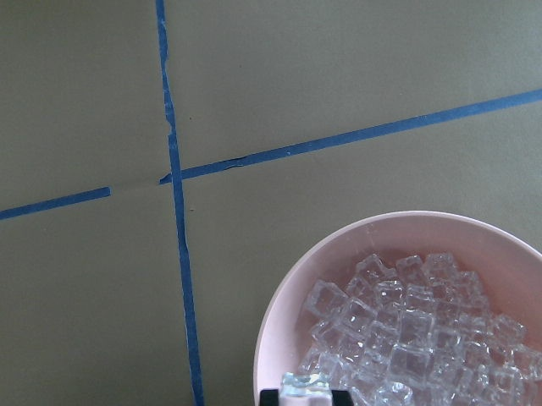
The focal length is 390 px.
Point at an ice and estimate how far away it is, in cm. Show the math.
Pixel: (324, 300)
Edge pixels: (313, 313), (335, 285)
Size in pixels = √((335 − 313)² + (313 − 285)²) = 36 px
Physical size ≈ 2.7 cm
Depth = focal length × physical size ÷ size in pixels = 390 × 2.7 ÷ 36 = 29.2 cm
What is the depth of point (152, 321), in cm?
36.3
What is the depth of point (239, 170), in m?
0.38
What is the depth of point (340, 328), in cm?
29.3
